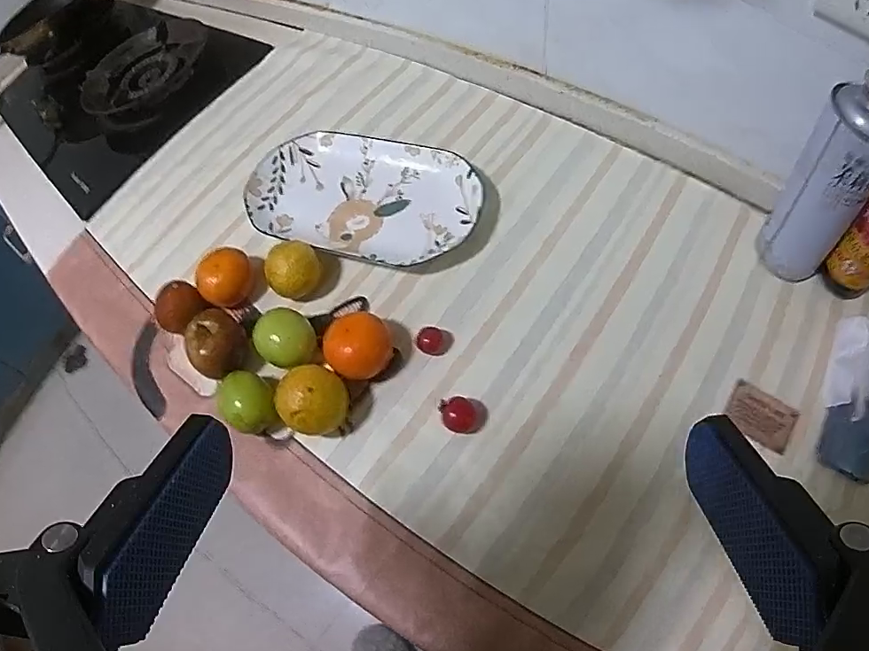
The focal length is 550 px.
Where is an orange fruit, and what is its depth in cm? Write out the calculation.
Pixel: (356, 342)
Edges: (324, 357), (390, 337)
Span in the image = √((390 − 324)² + (357 − 337)²) = 69 px
Physical span ≈ 6.3 cm
Distance = focal length × physical span / span in the image = 550 × 6.3 / 69 = 50.2 cm
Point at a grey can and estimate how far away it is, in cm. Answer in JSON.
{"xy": [858, 134], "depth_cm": 34.7}
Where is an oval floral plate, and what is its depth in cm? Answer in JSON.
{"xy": [390, 202], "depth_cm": 60.3}
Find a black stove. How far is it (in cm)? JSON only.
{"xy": [124, 82], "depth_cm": 78.1}
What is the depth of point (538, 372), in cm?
49.3
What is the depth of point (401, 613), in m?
0.386
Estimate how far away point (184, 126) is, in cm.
73.0
